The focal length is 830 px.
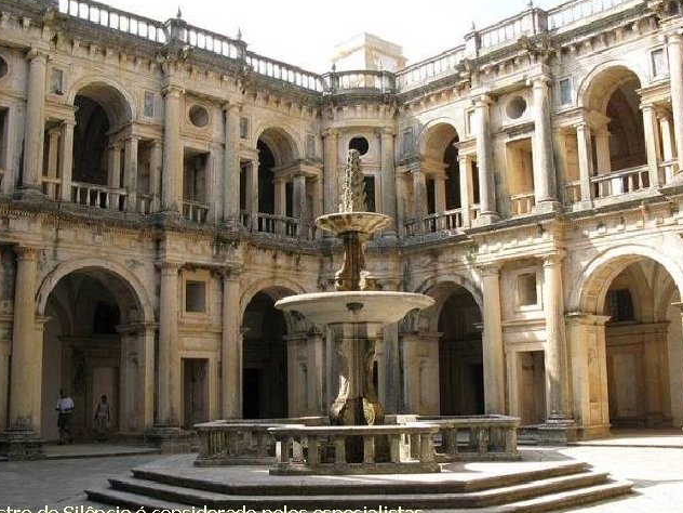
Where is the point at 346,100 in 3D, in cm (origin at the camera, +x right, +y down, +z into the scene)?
(18, -585, 3106)

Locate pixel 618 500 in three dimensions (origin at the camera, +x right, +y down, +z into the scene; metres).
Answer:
(4.30, 3.78, 12.93)

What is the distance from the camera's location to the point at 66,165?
80.5ft

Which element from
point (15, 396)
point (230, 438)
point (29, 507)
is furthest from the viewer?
point (15, 396)

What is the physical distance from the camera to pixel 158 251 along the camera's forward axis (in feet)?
85.1

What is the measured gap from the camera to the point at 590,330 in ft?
83.6

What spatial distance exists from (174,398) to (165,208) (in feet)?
19.6

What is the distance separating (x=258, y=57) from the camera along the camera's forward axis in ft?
98.1

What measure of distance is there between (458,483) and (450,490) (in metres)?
0.16

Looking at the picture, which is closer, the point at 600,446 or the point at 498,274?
the point at 600,446

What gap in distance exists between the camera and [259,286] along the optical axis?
28679mm

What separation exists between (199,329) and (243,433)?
11.2 m

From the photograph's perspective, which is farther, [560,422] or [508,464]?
[560,422]

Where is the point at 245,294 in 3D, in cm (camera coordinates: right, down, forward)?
(-326, 131, 2817)

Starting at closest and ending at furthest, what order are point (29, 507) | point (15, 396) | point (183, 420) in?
point (29, 507)
point (15, 396)
point (183, 420)

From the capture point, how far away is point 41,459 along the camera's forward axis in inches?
855

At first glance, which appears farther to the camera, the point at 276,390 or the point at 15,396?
the point at 276,390

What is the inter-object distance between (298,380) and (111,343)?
7078mm

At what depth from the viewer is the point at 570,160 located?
2662 centimetres

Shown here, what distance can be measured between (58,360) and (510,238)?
16420mm

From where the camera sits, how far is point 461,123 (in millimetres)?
29160

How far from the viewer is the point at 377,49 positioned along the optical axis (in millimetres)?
45044

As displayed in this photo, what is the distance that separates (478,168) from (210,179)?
359 inches
